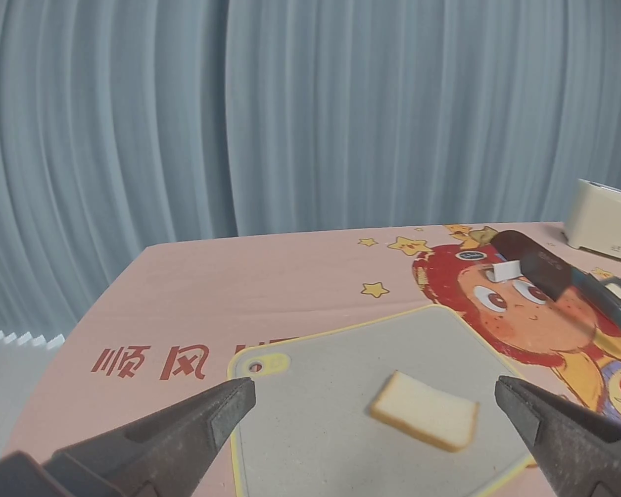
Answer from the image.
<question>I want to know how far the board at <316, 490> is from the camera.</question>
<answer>5.1 inches</answer>
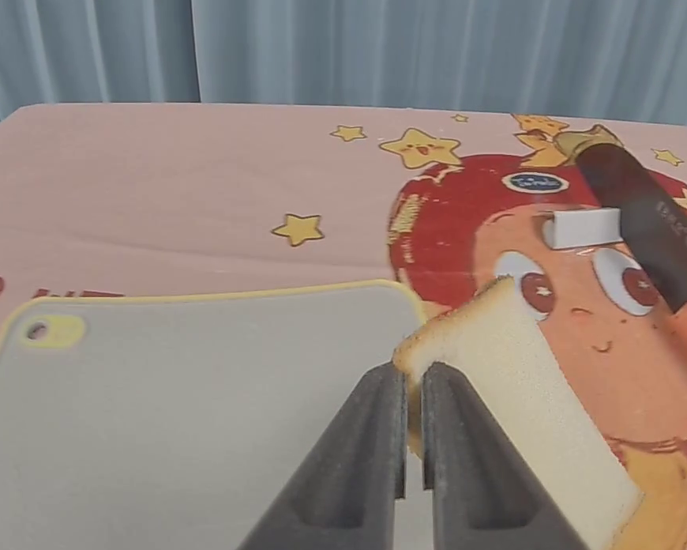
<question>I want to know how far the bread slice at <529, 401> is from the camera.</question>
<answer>3.7 inches</answer>
